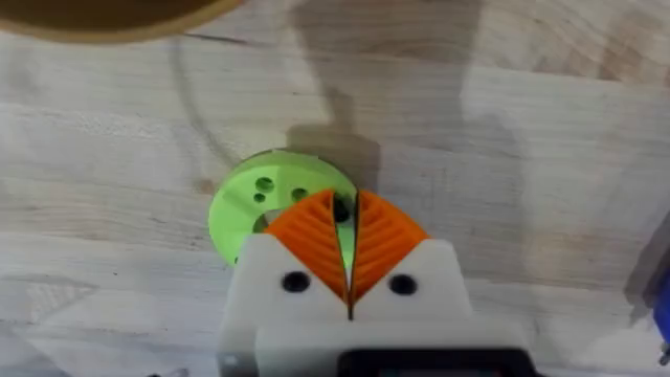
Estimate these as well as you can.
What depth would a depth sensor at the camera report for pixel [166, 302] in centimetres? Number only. 27.7
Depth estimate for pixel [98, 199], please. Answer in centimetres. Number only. 23.1
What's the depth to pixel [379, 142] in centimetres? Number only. 20.6
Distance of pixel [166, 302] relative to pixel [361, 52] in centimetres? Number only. 22.2
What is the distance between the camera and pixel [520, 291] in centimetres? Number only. 26.0
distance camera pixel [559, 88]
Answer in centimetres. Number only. 18.8
